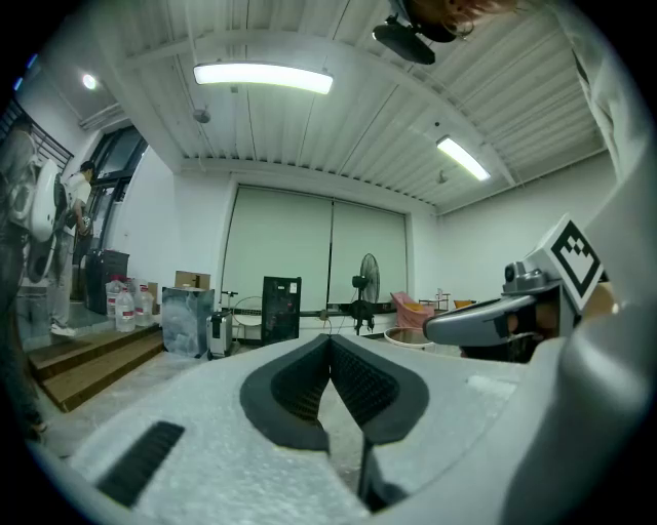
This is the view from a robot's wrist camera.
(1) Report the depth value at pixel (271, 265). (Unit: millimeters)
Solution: 2427
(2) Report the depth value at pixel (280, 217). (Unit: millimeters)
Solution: 2559
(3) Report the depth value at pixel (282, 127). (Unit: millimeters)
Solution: 1636
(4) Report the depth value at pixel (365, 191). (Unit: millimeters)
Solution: 2796
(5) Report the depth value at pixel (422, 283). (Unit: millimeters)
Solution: 2996
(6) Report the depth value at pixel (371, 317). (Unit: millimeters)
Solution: 2577
